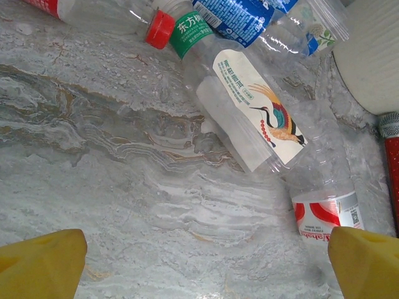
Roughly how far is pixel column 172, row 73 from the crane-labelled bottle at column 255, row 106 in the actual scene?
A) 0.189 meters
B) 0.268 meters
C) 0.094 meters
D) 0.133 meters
C
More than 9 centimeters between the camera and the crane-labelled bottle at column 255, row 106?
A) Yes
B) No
A
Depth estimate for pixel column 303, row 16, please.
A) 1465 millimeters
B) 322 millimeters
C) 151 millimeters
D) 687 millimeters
B
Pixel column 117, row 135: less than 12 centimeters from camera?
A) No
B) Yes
A
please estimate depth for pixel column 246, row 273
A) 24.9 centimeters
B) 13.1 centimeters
A
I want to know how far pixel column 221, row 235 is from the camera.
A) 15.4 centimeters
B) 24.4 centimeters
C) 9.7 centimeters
B
